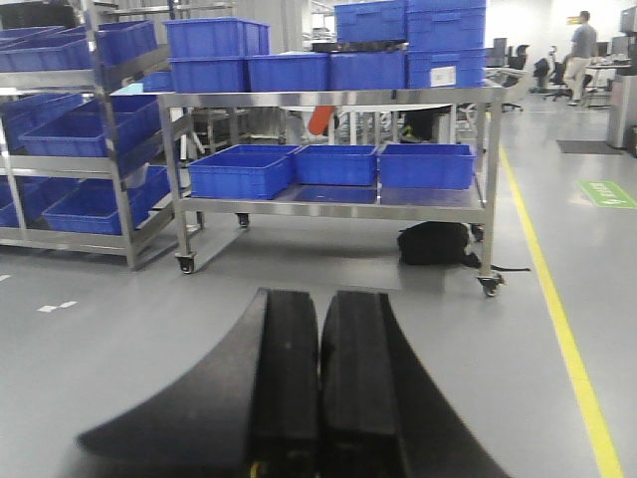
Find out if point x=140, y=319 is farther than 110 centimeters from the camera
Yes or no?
yes
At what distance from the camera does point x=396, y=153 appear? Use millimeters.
2220 millimeters
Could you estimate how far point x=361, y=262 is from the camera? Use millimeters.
2435 millimeters
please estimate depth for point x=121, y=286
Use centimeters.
234.6 centimeters
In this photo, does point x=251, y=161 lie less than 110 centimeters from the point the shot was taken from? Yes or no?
no
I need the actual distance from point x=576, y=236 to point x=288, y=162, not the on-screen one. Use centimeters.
170.4 centimeters
